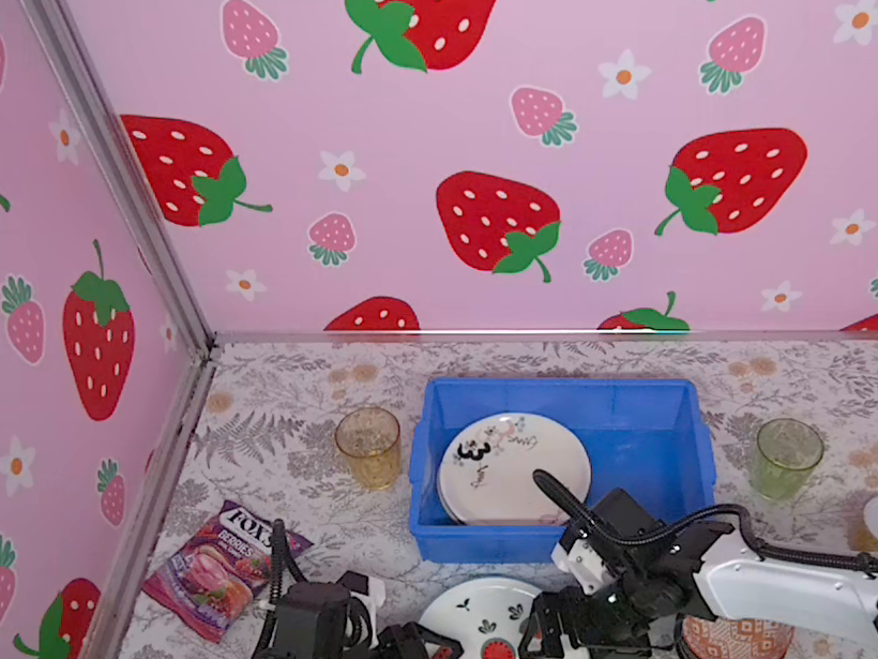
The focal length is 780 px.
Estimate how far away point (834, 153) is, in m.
1.038
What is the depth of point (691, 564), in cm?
66.0
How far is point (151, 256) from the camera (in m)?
1.117
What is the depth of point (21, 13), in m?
0.849
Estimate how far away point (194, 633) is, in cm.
92.9
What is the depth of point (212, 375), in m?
1.201
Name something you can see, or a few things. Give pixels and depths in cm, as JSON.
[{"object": "amber glass cup", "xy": [372, 451], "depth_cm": 97.7}, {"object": "green glass cup", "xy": [781, 470], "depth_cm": 98.6}]
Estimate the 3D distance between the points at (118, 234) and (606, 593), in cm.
81.5
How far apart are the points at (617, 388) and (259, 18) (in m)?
0.621
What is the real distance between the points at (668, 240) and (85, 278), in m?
0.780
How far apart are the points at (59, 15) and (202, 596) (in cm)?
67.7
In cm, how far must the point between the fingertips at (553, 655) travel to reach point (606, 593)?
13.3
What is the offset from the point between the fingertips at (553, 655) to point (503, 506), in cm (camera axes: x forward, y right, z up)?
11.5, -5.9, 15.3
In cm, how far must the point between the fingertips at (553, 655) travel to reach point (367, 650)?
21.5
